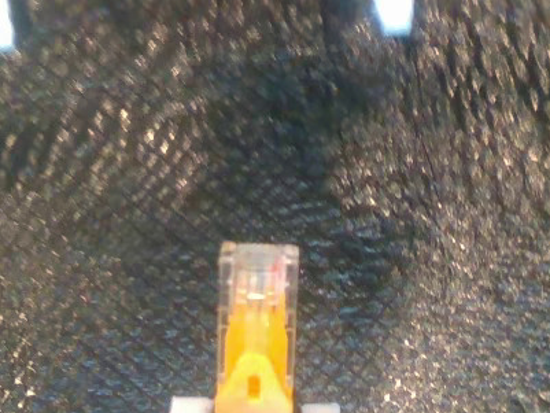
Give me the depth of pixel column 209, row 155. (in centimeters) 39.8 centimeters
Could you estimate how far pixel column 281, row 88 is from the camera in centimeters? 39.8 centimeters
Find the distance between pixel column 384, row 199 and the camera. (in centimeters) 39.9 centimeters
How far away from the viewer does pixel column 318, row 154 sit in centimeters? 39.8 centimeters
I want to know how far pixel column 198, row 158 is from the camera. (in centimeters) 39.9 centimeters
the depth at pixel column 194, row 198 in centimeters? 39.8 centimeters
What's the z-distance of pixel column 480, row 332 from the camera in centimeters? 39.9 centimeters
